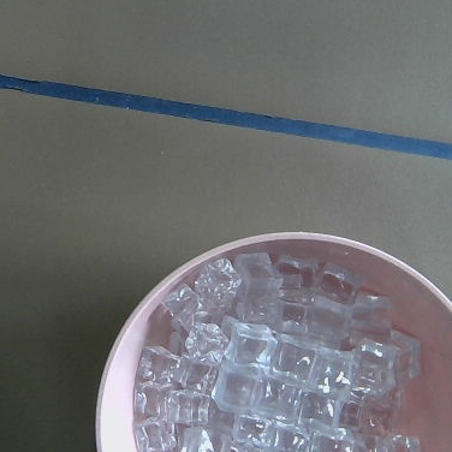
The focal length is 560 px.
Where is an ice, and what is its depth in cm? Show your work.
Pixel: (155, 435)
Opposite edges: (136, 438), (174, 434)
Apparent size = √((174 - 136)² + (438 - 434)²) = 38 px
True size ≈ 2.3 cm
Depth = focal length × true size / apparent size = 560 × 2.3 / 38 = 33.9 cm
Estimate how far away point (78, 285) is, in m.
0.38
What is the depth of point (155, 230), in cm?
37.9
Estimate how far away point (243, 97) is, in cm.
37.1
